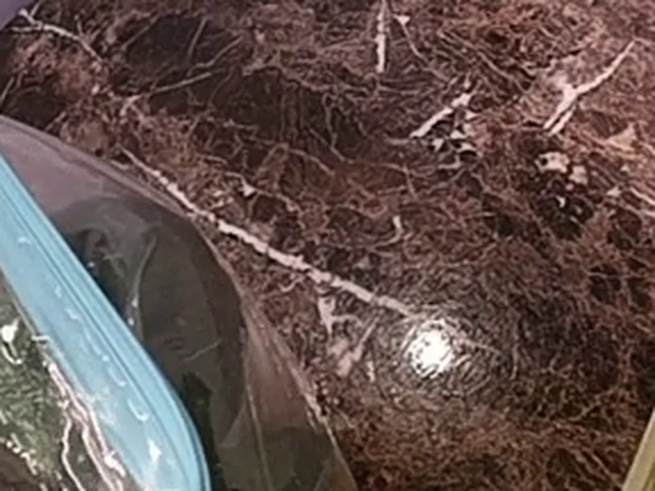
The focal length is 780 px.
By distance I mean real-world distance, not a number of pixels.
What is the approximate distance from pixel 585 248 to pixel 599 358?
0.171 feet

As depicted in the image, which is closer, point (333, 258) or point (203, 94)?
point (333, 258)

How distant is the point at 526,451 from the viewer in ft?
1.005

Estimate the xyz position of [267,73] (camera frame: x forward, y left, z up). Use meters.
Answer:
(0.475, 0.037, 0.106)

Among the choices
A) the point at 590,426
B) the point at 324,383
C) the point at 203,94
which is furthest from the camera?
the point at 203,94

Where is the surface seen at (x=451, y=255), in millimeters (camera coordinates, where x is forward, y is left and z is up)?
(365, -58, -5)

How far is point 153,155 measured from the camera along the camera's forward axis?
0.477 meters

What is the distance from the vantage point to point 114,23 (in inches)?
22.56

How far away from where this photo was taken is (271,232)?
41.1 centimetres

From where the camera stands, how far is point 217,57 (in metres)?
0.502

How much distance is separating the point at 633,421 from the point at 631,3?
0.226 metres

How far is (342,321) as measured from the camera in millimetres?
369

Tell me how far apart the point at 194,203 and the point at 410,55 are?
150 millimetres

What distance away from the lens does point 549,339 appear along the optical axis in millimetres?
326

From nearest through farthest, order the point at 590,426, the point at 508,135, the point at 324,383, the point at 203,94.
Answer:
the point at 590,426
the point at 324,383
the point at 508,135
the point at 203,94

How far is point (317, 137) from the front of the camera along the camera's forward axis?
17.02 inches

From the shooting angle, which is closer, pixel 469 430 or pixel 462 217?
pixel 469 430

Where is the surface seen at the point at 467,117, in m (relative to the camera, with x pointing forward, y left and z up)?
(0.400, -0.074, 0.065)

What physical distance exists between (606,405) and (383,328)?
108mm

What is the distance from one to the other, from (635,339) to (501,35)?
192 millimetres

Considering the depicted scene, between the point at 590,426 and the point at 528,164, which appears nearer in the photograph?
the point at 590,426

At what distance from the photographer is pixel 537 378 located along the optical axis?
320 millimetres

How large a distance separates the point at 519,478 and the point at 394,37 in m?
0.264
